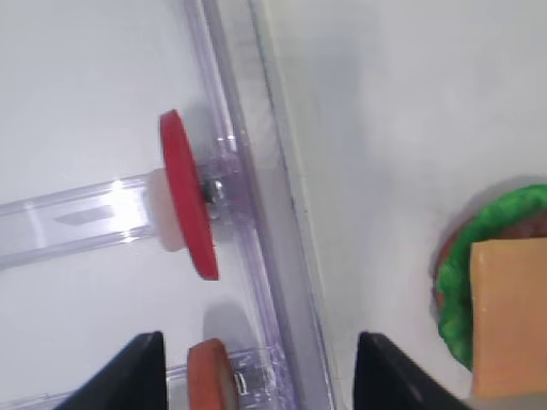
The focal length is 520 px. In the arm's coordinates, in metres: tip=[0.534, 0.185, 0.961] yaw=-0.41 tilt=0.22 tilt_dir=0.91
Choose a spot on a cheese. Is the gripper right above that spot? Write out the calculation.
Cheese: at (535, 285)
Where the gripper would land: (239, 231)
Offset right in the picture ~ 0.144 m
Offset up in the picture ~ -0.021 m
Picture right, in the arm's axes = (cos(yaw), sin(yaw)) = (cos(-0.41), sin(-0.41)) = (0.917, -0.399)
Picture up, in the arm's axes = (-sin(yaw), cos(yaw)) = (0.399, 0.917)
Move = offset right * picture right + offset up * picture up = 0.144 * (0.917, -0.399) + (-0.021) * (0.399, 0.917) = (0.124, -0.077) m
Goal = tip + move = (0.534, 0.185) + (0.124, -0.077) = (0.658, 0.108) m
Length of the move = sqrt(0.124**2 + (-0.077)**2) = 0.146 m
Lined up (within 0.02 m)? 0.146 >= 0.02, so no
